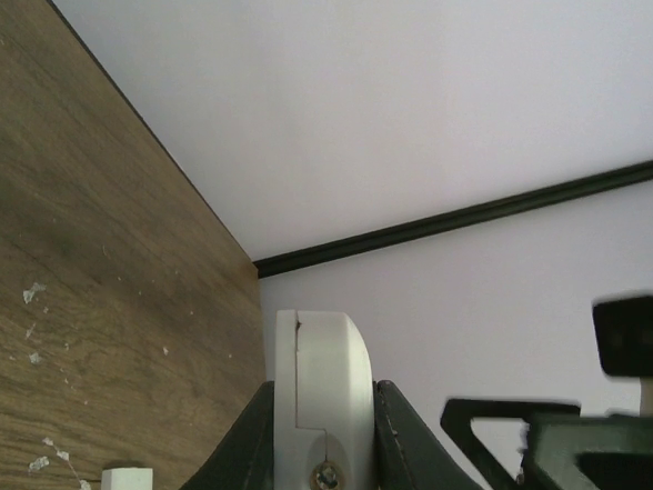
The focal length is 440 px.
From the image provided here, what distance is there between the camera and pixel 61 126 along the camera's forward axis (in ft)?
1.26

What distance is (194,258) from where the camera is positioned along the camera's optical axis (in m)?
0.59

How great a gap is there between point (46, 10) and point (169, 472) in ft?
1.48

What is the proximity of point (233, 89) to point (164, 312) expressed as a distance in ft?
1.00

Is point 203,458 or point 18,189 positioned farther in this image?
point 203,458

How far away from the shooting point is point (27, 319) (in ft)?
0.96

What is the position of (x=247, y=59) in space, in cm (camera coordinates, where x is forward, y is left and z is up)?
(54.6, 10.0, 23.3)

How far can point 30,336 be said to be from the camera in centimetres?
29.3

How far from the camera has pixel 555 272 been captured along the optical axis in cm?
79.2

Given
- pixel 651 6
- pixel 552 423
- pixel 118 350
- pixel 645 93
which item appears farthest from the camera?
pixel 645 93

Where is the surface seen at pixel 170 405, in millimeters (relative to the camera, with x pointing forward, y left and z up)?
(437, 158, -162)

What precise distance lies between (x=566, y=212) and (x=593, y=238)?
2.75 inches

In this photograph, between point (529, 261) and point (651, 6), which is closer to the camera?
point (651, 6)

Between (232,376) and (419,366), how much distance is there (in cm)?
32.8

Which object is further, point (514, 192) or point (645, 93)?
point (514, 192)

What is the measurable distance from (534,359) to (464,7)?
0.55 meters

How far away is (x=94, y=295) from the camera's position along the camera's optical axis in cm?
37.0

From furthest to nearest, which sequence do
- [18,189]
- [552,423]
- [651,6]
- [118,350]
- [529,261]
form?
1. [529,261]
2. [651,6]
3. [118,350]
4. [18,189]
5. [552,423]

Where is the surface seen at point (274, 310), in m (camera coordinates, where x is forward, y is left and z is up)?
(0.868, 0.103, -0.131)

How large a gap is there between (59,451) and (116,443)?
61 mm

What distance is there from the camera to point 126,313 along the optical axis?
0.41m

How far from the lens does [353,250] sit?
888 mm

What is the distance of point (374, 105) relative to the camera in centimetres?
63.5
